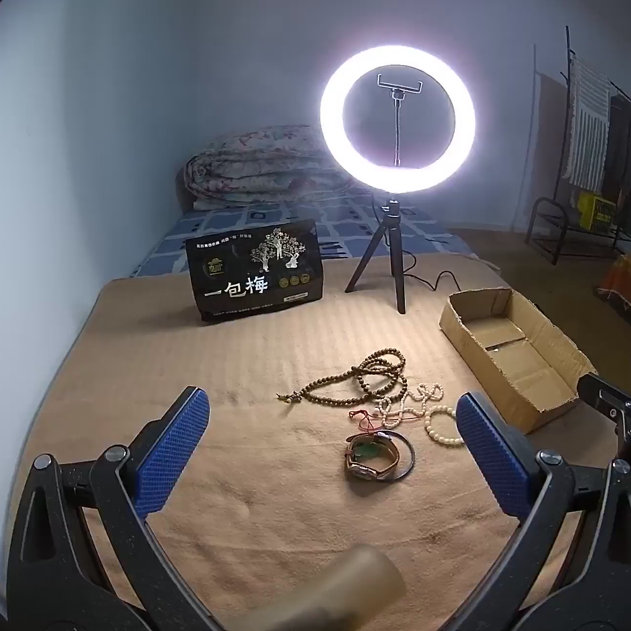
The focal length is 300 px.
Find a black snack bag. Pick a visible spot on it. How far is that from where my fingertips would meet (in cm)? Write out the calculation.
Where the fingertips would meet: pixel (328, 384), depth ≈ 13.1 cm
Black snack bag: pixel (268, 268), depth ≈ 51.8 cm
Forward = object depth - fingertip depth = 51.8 - 13.1 = 38.7 cm
Right of the fingertips ≈ -10.7 cm
Down from the fingertips ≈ -10.2 cm
Distance = √(forward² + right² + down²) = √(38.7² + (-10.7)² + (-10.2)²) = 41.4 cm
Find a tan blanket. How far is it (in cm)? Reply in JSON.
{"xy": [262, 506], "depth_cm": 25.7}
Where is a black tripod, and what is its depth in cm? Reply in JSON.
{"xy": [389, 226], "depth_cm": 52.6}
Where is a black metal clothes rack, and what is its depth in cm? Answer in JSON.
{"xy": [564, 220], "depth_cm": 138.5}
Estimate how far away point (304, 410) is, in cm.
36.7
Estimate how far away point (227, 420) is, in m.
0.348
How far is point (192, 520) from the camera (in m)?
0.233
